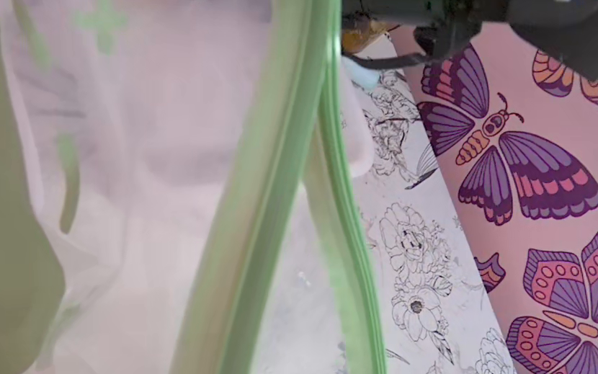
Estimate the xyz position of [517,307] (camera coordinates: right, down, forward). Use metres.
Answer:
(0.301, 0.165, 0.731)

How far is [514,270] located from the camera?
73.5 cm

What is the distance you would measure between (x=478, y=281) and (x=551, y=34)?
0.525 metres

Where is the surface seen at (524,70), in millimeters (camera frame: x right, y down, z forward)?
(284, -133, 728)

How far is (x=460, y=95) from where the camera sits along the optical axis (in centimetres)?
78.5

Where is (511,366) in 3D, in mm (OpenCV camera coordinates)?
(287, 236, 699)

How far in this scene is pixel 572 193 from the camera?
69.1cm

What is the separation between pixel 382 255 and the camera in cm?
61.5

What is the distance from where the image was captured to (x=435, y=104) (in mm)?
809

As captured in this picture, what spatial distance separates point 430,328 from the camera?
0.619m

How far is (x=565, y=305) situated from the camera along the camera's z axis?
693mm

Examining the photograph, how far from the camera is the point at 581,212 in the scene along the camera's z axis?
2.248 ft

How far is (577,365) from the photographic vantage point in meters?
0.684
